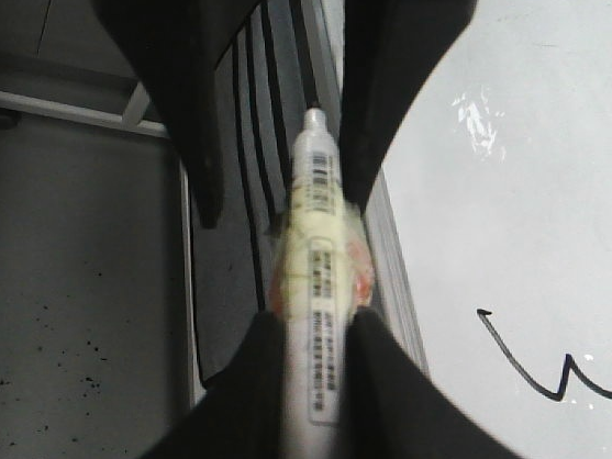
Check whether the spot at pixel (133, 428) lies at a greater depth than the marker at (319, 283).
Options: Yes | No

Yes

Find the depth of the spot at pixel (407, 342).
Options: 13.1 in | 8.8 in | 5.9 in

13.1 in

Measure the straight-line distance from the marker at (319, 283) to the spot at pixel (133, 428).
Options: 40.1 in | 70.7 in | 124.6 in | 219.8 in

40.1 in

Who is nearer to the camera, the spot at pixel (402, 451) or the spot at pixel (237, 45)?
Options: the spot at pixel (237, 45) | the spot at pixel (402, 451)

the spot at pixel (402, 451)

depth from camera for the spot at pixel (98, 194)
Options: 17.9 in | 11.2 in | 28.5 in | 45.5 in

45.5 in

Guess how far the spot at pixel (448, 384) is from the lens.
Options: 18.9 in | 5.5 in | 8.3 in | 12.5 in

12.5 in

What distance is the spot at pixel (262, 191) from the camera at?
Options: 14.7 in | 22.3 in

22.3 in

